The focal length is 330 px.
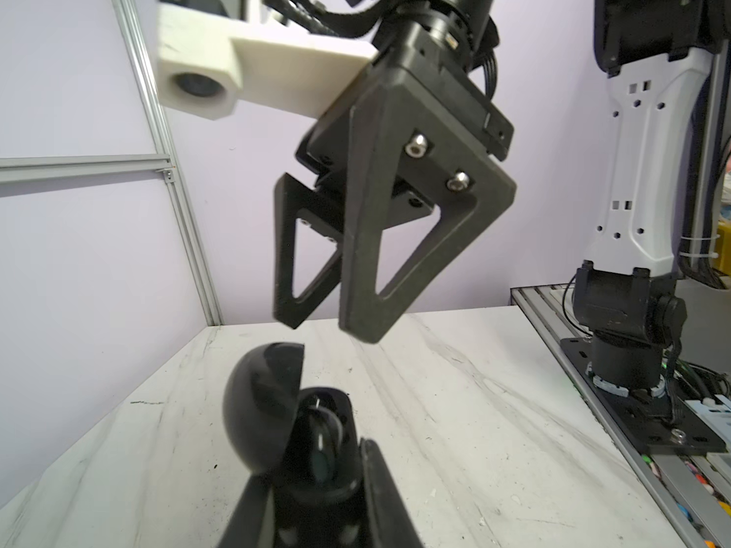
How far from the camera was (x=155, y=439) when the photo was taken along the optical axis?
17.82 inches

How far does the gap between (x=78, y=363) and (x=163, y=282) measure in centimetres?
23.9

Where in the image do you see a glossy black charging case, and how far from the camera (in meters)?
(262, 406), 0.081 meters

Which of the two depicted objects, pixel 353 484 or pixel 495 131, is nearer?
pixel 353 484

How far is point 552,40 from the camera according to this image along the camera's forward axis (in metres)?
0.62

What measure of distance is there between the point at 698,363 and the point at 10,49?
1040mm

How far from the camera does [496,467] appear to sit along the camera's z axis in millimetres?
368

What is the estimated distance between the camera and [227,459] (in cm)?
40.7

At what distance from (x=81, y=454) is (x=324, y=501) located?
579 millimetres

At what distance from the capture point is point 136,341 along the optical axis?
2.027ft

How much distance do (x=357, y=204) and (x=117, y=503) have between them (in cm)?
46.9

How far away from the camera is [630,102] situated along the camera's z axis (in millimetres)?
357

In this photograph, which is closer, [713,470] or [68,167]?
[713,470]

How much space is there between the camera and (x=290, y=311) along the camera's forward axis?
178 mm

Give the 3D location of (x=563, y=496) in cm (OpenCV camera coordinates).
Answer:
(17.9, 19.2, 33.4)

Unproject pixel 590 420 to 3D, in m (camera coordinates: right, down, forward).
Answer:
(0.250, 0.155, 0.414)

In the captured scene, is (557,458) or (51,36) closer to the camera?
(557,458)

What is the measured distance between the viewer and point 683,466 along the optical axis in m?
0.36
